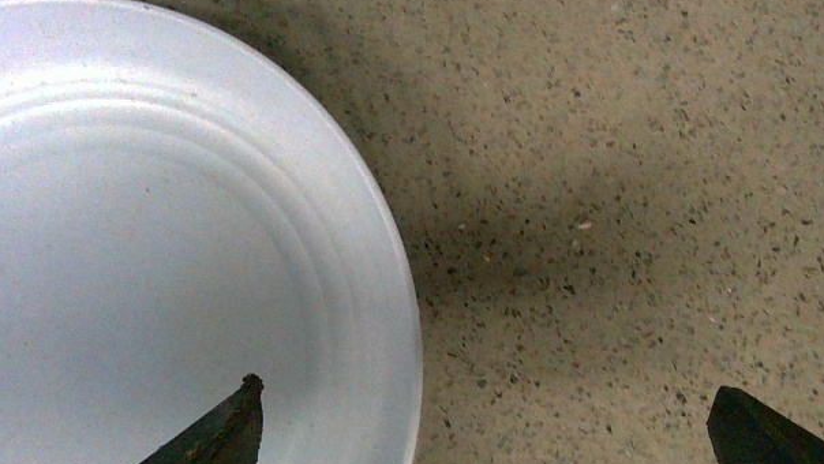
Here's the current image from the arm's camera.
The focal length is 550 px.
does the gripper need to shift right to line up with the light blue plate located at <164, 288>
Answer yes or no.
no

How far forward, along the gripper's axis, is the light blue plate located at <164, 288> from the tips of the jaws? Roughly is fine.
~7 centimetres

